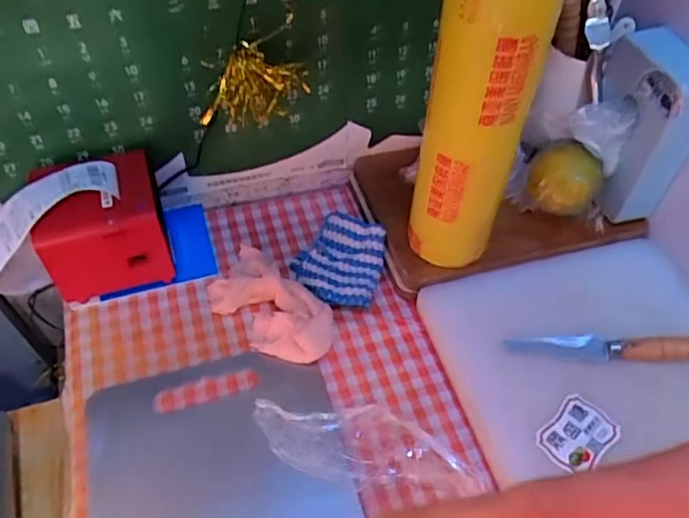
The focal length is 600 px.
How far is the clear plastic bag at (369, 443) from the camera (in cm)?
57.8
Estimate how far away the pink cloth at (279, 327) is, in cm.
66.9
